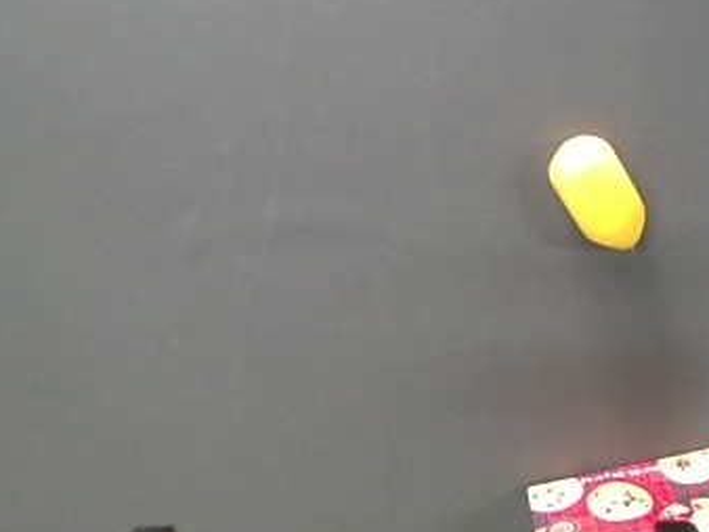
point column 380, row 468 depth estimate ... 25.0 inches
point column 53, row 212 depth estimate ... 24.5 inches
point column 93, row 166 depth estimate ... 24.0 inches
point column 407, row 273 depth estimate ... 23.4 inches
